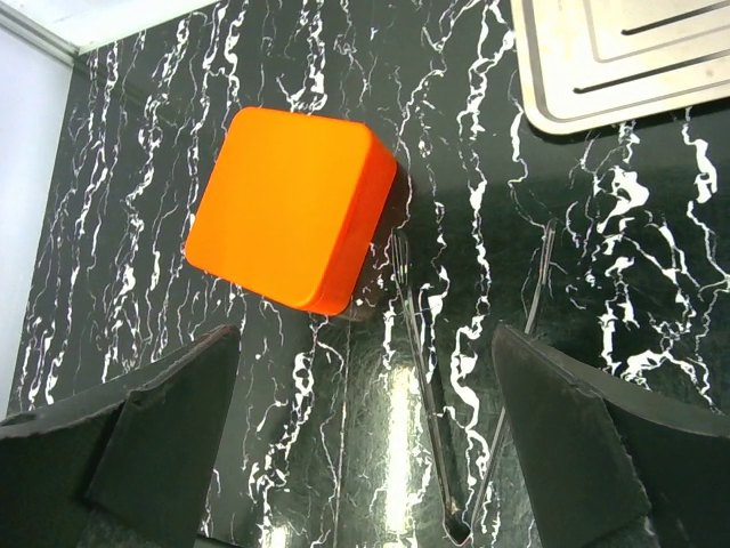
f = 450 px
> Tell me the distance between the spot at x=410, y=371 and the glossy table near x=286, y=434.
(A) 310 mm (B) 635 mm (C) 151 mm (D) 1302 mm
(C) 151 mm
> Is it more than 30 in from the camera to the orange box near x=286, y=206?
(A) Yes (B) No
(B) No
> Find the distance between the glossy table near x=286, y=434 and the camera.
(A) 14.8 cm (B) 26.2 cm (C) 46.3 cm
(C) 46.3 cm
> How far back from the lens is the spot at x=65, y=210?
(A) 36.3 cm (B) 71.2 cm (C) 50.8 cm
(B) 71.2 cm
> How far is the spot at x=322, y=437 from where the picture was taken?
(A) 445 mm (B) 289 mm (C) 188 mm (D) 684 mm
(A) 445 mm
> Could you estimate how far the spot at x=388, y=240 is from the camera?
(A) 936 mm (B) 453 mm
(B) 453 mm
